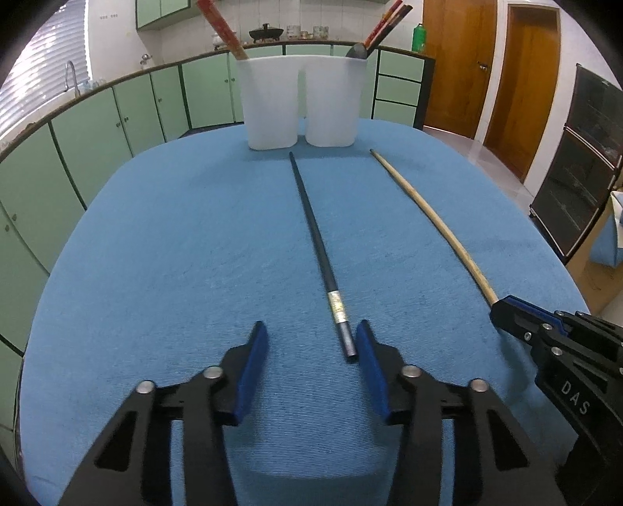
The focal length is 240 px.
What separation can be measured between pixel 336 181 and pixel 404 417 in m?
0.208

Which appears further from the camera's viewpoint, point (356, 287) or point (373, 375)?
point (356, 287)

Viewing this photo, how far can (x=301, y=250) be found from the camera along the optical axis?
16.3cm

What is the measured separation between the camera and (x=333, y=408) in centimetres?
9.9

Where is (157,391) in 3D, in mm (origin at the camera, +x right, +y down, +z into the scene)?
(-55, 45, 63)

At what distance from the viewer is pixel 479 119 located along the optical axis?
1.839 m

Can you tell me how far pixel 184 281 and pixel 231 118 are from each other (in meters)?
2.158

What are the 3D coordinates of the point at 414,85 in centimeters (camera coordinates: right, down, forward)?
(82.7, -143.9, 137.3)

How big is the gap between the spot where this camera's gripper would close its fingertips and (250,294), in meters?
0.041

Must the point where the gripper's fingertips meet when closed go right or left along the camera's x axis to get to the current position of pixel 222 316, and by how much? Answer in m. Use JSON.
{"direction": "left", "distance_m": 0.052}

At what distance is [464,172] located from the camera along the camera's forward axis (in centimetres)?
26.7

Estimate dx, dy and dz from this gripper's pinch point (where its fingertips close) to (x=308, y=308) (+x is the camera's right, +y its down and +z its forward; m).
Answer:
(-0.001, -0.010, 0.004)

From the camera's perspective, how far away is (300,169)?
23.7 centimetres

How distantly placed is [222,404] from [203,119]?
2.363m

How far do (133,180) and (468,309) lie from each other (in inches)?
15.68

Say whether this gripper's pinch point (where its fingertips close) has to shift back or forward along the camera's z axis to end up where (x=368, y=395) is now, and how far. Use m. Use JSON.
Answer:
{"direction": "back", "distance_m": 0.028}

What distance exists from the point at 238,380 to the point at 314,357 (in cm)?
5.0

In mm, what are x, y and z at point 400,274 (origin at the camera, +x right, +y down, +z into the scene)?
(59, 6, 151)

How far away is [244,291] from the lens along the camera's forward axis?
14.1 cm

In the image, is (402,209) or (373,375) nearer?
(373,375)

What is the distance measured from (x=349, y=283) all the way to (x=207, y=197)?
156 mm

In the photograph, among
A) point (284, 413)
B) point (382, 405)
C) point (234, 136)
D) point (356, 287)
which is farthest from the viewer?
point (234, 136)

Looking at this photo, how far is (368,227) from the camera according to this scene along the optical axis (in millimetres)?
180

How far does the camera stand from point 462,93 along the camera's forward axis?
166.0cm

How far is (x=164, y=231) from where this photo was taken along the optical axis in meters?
0.177

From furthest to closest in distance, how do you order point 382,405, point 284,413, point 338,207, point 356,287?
point 338,207 > point 356,287 > point 284,413 > point 382,405
